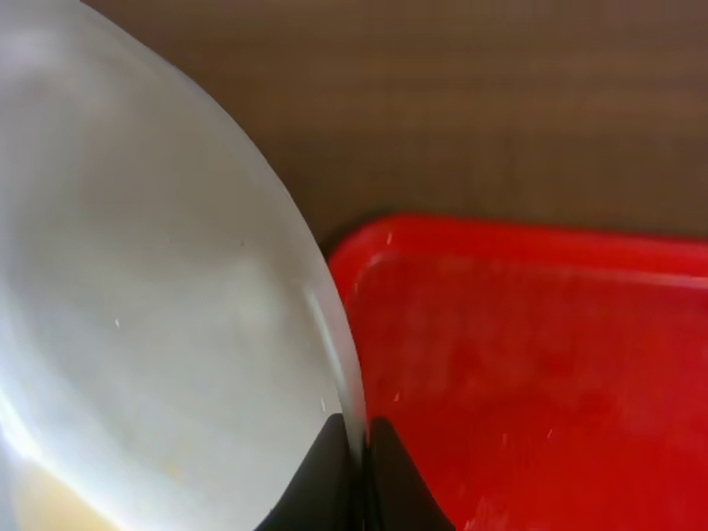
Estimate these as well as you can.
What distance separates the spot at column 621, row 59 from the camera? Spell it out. Thirty-one centimetres
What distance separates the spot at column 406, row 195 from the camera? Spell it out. Thirty centimetres
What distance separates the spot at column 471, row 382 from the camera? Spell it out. Twenty-five centimetres
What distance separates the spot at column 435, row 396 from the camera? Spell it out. Twenty-five centimetres
